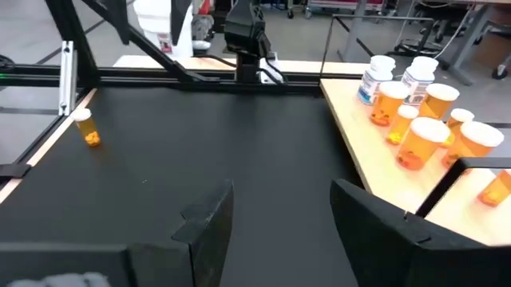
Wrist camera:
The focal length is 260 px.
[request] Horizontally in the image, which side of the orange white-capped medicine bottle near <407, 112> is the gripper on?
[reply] left
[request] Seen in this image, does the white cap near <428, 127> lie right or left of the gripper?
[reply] right
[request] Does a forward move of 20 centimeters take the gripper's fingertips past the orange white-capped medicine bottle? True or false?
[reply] false
